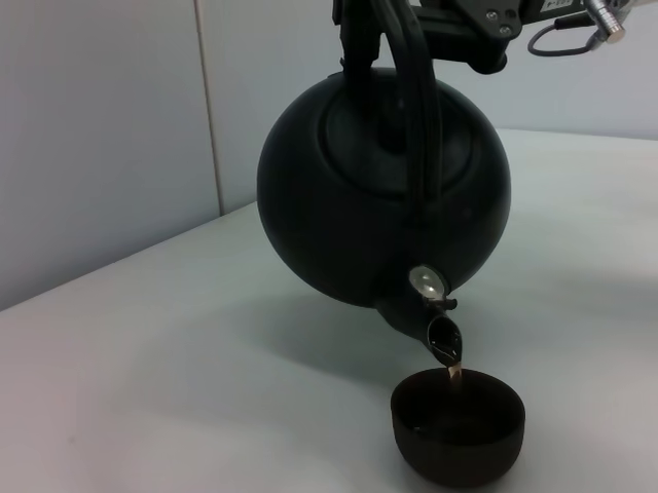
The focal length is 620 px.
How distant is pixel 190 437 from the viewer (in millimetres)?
277

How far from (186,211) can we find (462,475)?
1.147 ft

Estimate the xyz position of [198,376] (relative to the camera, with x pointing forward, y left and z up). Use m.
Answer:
(0.320, 0.063, -0.065)

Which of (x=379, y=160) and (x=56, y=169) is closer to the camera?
(x=379, y=160)

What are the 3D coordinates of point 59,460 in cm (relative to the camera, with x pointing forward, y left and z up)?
(26.8, 11.1, -9.0)

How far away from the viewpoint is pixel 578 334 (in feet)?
1.108

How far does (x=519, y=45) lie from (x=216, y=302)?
539mm

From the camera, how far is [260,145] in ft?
1.874

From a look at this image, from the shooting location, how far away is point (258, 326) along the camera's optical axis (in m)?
0.364

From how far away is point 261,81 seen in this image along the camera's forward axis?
556 millimetres

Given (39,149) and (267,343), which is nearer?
(267,343)

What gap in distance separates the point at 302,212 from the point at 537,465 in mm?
139

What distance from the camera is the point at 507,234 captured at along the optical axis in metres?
0.473

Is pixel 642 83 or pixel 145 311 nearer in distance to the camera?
pixel 145 311

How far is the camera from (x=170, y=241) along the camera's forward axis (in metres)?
0.498

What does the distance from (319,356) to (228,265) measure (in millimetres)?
143

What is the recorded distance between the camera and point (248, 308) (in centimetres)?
38.5
